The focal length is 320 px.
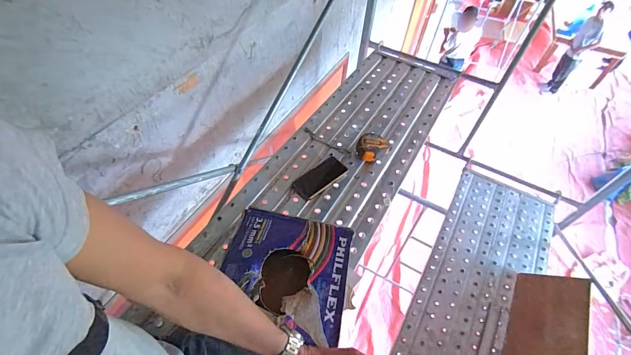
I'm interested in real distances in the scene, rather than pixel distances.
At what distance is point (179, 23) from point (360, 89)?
2.088ft

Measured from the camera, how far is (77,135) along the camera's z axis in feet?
2.33

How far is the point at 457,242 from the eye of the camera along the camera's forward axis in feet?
4.18

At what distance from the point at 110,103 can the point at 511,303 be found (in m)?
1.39

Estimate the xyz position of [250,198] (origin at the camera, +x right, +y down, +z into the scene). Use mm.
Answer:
(-181, 57, 885)

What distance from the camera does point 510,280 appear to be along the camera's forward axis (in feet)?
3.86

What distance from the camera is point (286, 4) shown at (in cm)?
118.8

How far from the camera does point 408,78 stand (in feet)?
4.02

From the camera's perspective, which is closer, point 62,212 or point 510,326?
point 62,212

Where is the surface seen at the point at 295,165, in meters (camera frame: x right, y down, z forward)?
(-0.060, -0.036, 0.955)

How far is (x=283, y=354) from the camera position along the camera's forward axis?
48.3 cm

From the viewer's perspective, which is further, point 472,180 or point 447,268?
point 472,180

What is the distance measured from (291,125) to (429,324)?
1057 millimetres

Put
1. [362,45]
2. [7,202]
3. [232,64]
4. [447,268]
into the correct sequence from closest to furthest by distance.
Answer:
[7,202] < [232,64] < [447,268] < [362,45]

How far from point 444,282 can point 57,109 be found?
1251 millimetres

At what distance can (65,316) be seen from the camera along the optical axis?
0.23 m

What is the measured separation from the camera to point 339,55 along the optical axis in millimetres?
1788

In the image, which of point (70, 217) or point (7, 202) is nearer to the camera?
point (7, 202)

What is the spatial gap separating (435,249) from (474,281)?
17.3 cm

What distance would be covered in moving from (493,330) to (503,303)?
0.11 m

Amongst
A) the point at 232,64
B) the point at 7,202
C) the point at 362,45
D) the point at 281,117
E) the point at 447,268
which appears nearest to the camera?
the point at 7,202

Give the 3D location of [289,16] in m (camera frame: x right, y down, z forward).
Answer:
(-0.099, -0.626, 1.234)

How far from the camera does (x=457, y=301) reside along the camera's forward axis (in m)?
1.14
